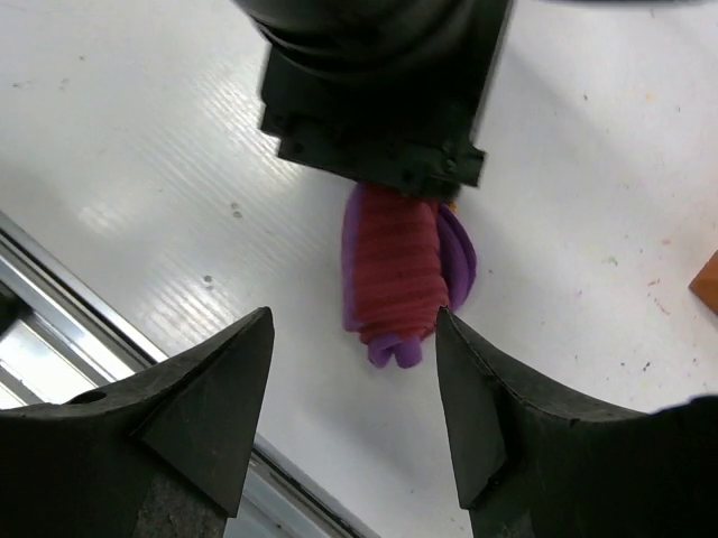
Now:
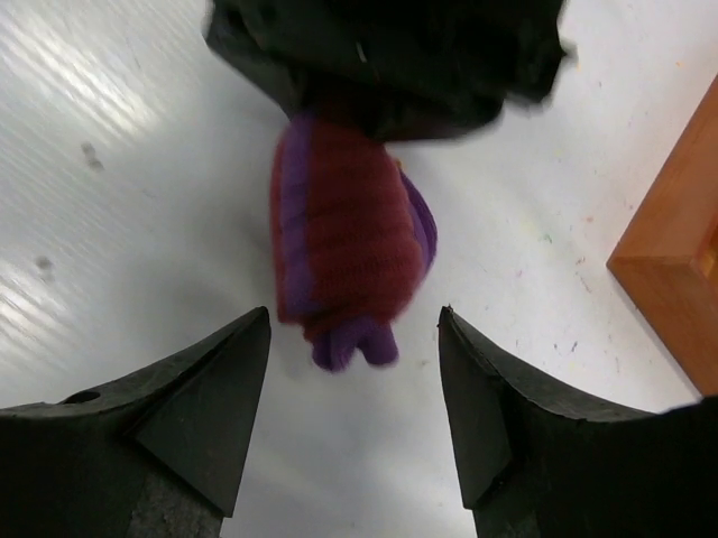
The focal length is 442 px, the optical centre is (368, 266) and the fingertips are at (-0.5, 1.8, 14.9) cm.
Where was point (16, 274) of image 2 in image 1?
[191, 283]
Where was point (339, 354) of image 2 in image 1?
[376, 359]
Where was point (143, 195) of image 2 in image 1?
[266, 234]
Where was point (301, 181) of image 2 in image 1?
[354, 236]
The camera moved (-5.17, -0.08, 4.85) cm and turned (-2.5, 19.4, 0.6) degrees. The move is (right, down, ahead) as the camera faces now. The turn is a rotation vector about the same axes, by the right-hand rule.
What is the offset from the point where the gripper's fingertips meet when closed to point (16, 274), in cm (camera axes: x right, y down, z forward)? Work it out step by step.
In image 1: (191, 283)
Lens distortion: small, but there's too little parallax to triangulate reliably
Depth: about 14.7 cm
Right of the camera: about -11.9 cm
Down from the camera: about 0.2 cm
Offset = (right, down, depth) - fingertips = (-11.9, 0.2, 14.7) - (-0.5, 1.8, 14.9) = (-11.4, -1.6, -0.2) cm
Between the fingers? no
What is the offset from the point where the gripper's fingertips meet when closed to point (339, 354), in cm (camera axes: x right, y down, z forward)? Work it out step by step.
In image 1: (376, 359)
Lens distortion: small
With the camera's turn undone = (376, 359) rotated by (2.5, -19.4, -0.6) degrees = (223, 344)
Shift in x = 223 - 339 = -116 px
Pixels from centre = 223 - 368 = -145 px
Depth = (focal length * move right - pixels from centre * move ahead) / shift = (442 * (-5.17) - (-145) * 4.85) / (-116) = (-2285.14 - (-703.25)) / (-116) = -1581.89 / (-116) = 13.6 cm
Right of the camera = (x - centre x) * depth / focal length = (339 - 368) * 13.6 / 442 = -0.9 cm
Down from the camera = (y - centre y) * depth / focal length = (354 - 266) * 13.6 / 442 = 2.7 cm
Offset = (right, down, depth) - fingertips = (-0.9, 2.7, 13.6) - (-0.5, 1.8, 14.9) = (-0.4, 0.9, -1.3) cm
Between the fingers? yes
